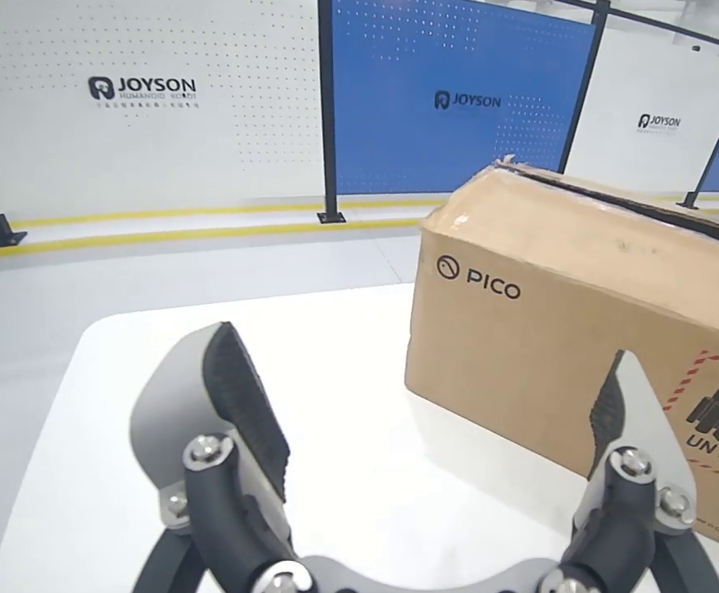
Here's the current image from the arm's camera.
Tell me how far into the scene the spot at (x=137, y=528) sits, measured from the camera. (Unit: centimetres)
26.4 centimetres.
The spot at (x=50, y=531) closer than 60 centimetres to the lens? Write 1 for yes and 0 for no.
1
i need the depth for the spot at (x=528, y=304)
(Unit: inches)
9.9 inches.
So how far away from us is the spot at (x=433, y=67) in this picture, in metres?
2.008 metres.
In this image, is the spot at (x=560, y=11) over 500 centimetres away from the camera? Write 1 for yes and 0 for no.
0
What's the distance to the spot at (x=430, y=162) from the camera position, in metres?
2.266 metres.
